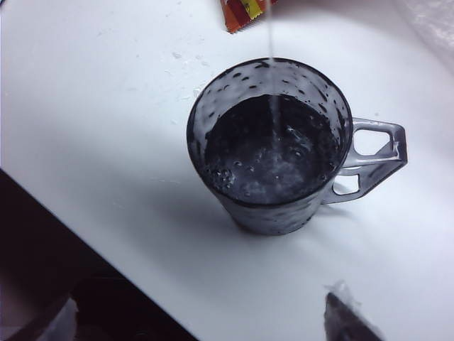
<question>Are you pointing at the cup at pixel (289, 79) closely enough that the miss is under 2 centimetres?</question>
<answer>No.</answer>
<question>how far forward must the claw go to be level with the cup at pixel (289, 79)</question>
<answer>Around 4.3 inches to go.</answer>
